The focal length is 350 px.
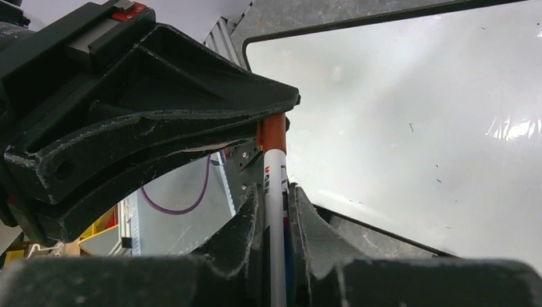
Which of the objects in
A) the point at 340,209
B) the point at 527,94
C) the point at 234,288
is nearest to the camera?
the point at 234,288

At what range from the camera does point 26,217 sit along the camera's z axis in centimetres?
13.1

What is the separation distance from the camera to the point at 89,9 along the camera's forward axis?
0.151m

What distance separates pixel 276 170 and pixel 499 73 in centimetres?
14.5

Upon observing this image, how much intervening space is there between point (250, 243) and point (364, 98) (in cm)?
21.9

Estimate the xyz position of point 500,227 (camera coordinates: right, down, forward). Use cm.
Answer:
(16.6, 5.3, 24.1)

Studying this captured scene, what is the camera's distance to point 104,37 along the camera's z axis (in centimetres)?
14.3

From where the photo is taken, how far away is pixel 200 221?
0.652 metres

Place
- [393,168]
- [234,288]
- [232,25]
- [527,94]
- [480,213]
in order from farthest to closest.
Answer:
[232,25], [393,168], [480,213], [527,94], [234,288]

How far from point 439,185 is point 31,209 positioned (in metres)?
0.257

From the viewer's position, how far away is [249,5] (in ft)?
2.417

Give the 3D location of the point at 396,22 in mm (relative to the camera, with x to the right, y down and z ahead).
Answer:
(83, -86, 224)

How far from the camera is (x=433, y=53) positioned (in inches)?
8.51

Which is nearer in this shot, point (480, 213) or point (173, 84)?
point (173, 84)

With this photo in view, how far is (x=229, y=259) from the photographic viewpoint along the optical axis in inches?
2.80

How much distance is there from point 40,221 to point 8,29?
0.081 meters

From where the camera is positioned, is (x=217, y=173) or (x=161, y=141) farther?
(x=217, y=173)

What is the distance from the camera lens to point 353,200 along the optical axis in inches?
14.04

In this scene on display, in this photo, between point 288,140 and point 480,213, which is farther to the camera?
point 288,140

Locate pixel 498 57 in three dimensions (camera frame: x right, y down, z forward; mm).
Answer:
(128, -54, 189)

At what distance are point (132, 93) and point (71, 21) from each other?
36 mm

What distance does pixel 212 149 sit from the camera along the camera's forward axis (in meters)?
0.172

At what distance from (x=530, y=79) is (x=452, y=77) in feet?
0.140
